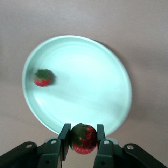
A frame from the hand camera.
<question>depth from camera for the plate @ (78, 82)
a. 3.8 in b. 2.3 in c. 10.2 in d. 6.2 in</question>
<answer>c</answer>
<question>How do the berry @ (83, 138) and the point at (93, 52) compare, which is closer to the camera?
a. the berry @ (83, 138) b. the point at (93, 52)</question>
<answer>a</answer>
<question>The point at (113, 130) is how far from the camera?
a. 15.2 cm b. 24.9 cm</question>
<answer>b</answer>
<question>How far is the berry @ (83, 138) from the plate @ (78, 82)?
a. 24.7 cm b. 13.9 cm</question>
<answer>b</answer>
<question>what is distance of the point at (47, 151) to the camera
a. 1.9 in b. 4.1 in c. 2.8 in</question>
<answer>b</answer>
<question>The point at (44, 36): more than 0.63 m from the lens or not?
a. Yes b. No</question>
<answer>b</answer>
